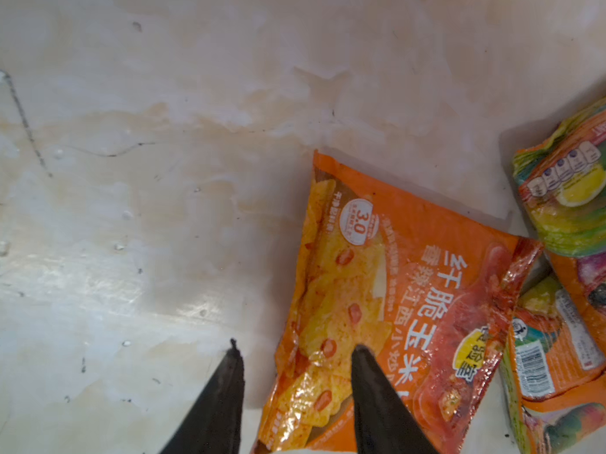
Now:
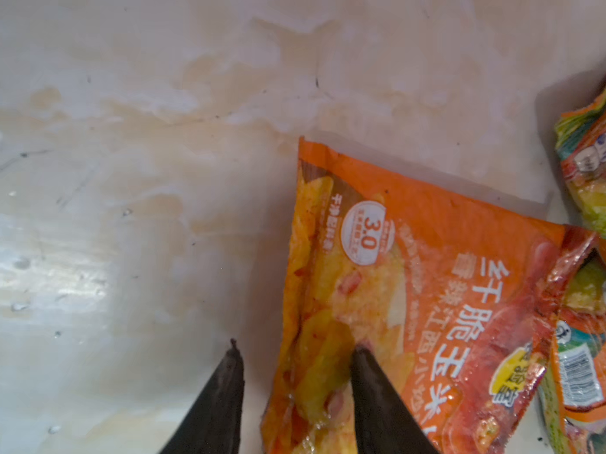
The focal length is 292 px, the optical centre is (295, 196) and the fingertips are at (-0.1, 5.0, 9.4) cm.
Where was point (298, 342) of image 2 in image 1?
[304, 298]
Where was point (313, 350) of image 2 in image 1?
[315, 304]
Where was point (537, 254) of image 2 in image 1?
[491, 254]
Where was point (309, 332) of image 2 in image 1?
[312, 290]
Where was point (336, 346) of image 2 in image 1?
[332, 303]
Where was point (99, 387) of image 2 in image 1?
[161, 316]
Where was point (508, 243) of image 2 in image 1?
[467, 242]
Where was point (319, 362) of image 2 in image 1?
[319, 313]
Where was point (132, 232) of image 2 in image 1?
[198, 204]
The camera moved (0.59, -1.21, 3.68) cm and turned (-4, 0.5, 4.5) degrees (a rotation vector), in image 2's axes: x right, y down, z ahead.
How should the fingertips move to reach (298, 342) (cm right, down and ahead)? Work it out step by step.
Match in image 1: (304, 298)
Lens distortion: small
Corrected for the turn = (304, 298) rotated by (4, -0.5, -4.5) degrees = (308, 275)
Disparity in y = 275 - 342 = -67 px
Pixels from centre = 275 - 196 = 79 px
Depth = (focal length * move down - pixels from centre * move ahead) / disparity = (292 * (-1.21) - 79 * 3.68) / (-67) = (-353.32 - 290.72) / (-67) = -644.04 / (-67) = 9.6 cm
Right of the camera ≈ 0.1 cm
Down from the camera ≈ 4.5 cm
From the fingertips = (right, down, depth) - fingertips = (0.1, 4.5, 9.6) - (-0.1, 5.0, 9.4) = (0.2, -0.5, 0.2) cm
Would closing now pinch that exact spot? yes
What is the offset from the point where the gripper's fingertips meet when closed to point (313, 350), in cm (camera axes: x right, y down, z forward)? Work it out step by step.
Match in image 1: (315, 304)
Lens distortion: small
Corrected for the turn = (315, 304) rotated by (4, -0.5, -4.5) degrees = (319, 280)
Disparity in y = 280 - 350 = -70 px
Pixels from centre = 280 - 196 = 84 px
Depth = (focal length * move down - pixels from centre * move ahead) / disparity = (292 * (-1.21) - 84 * 3.68) / (-70) = (-353.32 - 309.12) / (-70) = -662.44 / (-70) = 9.5 cm
Right of the camera ≈ 0.6 cm
Down from the camera ≈ 4.7 cm
From the fingertips = (right, down, depth) - fingertips = (0.6, 4.7, 9.5) - (-0.1, 5.0, 9.4) = (0.7, -0.3, 0.1) cm
Would closing now pinch that exact spot? yes
